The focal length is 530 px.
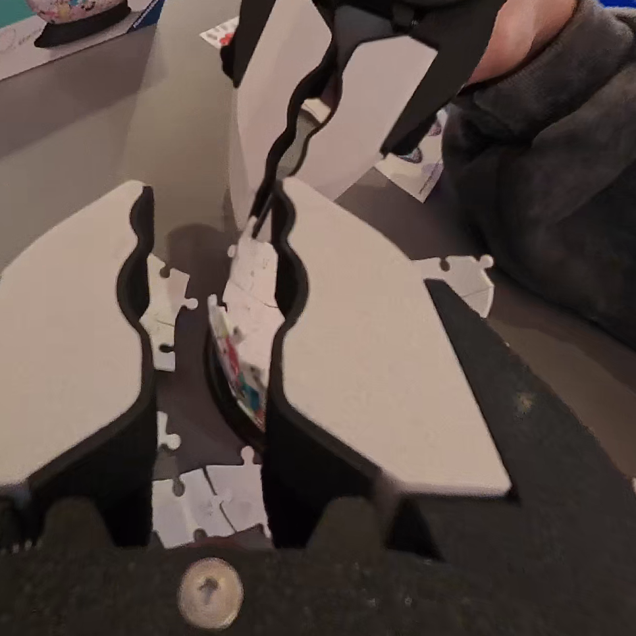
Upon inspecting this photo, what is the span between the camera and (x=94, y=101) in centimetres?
28.2

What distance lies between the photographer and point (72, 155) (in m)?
0.26

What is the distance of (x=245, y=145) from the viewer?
191 millimetres

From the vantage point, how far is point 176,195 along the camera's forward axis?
0.28 metres

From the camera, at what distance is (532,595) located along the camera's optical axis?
0.06 m

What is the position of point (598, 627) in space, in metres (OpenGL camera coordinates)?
(0.025, -0.028, -0.062)

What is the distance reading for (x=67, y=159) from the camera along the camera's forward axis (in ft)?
0.83

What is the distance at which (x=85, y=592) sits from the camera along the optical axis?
5.1 centimetres

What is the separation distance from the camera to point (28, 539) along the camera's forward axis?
65mm

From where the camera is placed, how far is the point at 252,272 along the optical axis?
202 millimetres
